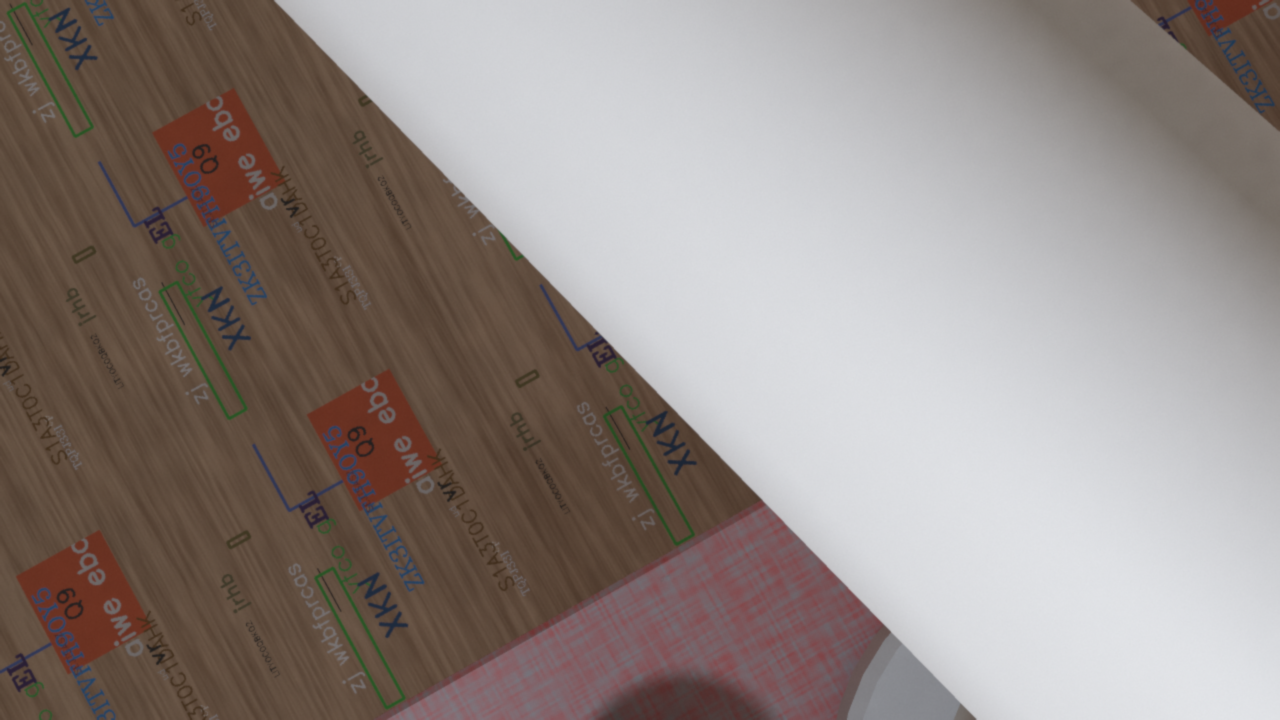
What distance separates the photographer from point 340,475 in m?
1.479

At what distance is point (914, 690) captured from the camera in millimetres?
595

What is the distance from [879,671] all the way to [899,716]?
14 mm

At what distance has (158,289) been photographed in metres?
1.491

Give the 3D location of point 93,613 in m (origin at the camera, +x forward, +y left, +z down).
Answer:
(1.469, 0.383, 0.178)

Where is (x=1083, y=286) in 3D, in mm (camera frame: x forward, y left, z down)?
(227, -48, -8)

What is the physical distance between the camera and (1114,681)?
0.746ft

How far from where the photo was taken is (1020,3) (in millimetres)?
241

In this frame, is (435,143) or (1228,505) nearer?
(1228,505)

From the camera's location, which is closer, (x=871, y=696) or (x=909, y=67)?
(x=909, y=67)

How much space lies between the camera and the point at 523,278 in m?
1.492

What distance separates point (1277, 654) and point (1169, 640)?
1.1 centimetres

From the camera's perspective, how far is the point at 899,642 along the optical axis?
59.7 cm

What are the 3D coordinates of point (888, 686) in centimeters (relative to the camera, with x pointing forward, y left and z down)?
(59.5, -7.1, 9.3)

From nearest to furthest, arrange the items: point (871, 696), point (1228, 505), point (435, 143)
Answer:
point (1228, 505), point (435, 143), point (871, 696)

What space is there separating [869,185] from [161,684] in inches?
51.45

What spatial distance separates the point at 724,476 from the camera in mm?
1479

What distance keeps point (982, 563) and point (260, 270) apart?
1299 mm

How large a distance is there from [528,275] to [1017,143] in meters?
1.267

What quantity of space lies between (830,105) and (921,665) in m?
0.383

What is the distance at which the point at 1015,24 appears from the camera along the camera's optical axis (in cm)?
23.9

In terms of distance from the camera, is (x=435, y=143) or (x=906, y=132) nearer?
(x=906, y=132)

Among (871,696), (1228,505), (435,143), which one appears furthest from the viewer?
(871,696)
